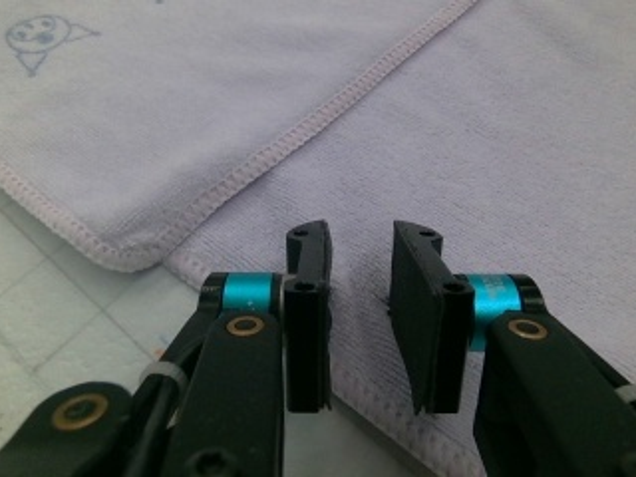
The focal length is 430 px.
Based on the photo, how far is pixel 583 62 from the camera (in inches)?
6.40

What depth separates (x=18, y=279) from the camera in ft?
0.370

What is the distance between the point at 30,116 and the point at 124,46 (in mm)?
41

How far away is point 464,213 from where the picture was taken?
12.7 cm

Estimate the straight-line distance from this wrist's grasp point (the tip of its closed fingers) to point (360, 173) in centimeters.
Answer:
3.4

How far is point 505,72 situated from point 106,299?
6.03 inches

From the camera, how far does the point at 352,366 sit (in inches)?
3.53

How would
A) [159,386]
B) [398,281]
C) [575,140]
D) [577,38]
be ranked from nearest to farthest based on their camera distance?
1. [159,386]
2. [398,281]
3. [575,140]
4. [577,38]

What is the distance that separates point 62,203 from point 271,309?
79 millimetres

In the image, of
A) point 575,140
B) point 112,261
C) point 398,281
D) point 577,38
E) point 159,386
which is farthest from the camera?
point 577,38

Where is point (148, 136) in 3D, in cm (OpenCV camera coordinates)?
(-5.4, -3.2, 13.6)

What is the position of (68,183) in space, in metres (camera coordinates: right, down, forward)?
(-0.073, -0.016, 0.125)

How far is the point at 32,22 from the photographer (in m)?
0.163

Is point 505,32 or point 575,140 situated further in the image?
point 505,32

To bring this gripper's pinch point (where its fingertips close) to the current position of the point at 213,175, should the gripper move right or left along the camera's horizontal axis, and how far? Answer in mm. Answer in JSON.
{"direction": "left", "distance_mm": 40}

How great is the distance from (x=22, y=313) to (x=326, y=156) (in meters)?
0.094

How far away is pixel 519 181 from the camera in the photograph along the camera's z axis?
13.3 centimetres

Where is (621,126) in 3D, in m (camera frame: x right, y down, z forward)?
(0.104, -0.039, 0.147)

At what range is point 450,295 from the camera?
7.0 centimetres

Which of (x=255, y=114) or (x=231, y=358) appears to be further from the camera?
(x=255, y=114)

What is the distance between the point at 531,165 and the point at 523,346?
9.0 centimetres

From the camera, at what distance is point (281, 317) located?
0.077 meters

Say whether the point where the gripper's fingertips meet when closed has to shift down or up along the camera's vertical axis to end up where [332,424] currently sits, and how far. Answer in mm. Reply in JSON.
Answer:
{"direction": "down", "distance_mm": 33}

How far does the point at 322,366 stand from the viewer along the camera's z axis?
0.075 metres

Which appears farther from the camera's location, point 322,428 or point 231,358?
point 322,428

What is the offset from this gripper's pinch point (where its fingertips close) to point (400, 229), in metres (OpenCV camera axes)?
(0.008, -0.009, -0.020)

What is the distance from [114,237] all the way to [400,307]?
76 mm
